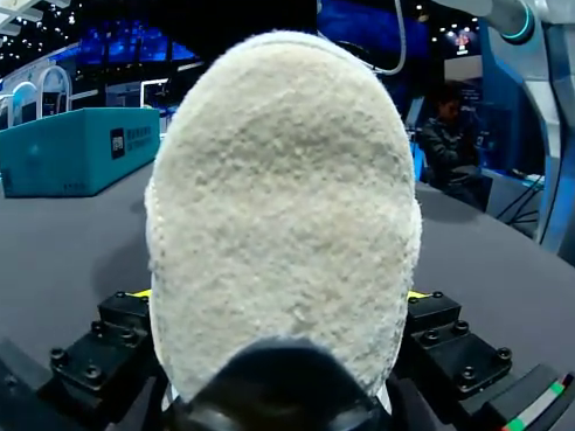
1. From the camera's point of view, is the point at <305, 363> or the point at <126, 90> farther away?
the point at <126, 90>
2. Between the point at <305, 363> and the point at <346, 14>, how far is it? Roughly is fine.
approximately 368 cm
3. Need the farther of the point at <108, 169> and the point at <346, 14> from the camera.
the point at <346, 14>
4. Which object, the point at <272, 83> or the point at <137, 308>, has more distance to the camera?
the point at <137, 308>
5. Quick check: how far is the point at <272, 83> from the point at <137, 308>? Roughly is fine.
approximately 8 cm
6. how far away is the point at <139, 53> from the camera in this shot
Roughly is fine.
approximately 403 cm
